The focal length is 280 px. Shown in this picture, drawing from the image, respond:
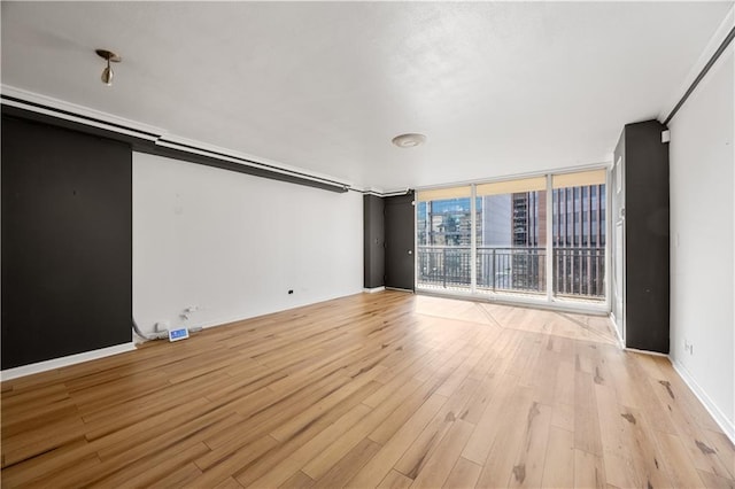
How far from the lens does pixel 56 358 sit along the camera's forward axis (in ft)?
9.08

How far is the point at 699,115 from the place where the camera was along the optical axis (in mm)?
2209

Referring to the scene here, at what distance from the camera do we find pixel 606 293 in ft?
15.6

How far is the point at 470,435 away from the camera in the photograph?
1778 mm

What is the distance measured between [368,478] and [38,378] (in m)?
3.15

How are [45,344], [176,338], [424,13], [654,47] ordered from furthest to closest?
[176,338] > [45,344] > [654,47] > [424,13]

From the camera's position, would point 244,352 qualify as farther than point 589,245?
No

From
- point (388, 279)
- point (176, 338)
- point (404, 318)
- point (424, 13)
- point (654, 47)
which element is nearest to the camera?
point (424, 13)

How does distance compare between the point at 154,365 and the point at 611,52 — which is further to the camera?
the point at 154,365

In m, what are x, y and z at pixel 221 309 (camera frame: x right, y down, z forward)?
(-2.17, 0.96, 4.22)

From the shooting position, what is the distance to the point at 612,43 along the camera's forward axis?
1.83 meters

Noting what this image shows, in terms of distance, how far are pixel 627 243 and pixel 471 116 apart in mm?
2220

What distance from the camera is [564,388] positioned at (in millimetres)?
2340

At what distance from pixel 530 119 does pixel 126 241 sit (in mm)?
4616

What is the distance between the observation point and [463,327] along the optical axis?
4035 millimetres

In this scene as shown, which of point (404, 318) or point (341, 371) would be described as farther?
point (404, 318)

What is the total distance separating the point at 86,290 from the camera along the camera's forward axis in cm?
294

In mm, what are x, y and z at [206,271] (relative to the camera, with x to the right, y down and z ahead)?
(-2300, 385, 4059)

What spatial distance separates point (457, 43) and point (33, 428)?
3736 mm

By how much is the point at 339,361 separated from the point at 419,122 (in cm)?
265

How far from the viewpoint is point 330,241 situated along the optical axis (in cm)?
609

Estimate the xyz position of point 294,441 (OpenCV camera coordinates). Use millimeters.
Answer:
(-445, 1203, 1739)

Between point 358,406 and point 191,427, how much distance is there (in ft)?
3.68
